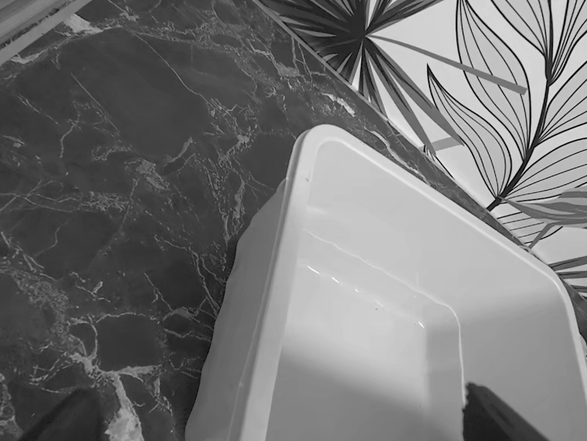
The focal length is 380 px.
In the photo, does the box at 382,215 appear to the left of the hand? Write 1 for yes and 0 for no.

0

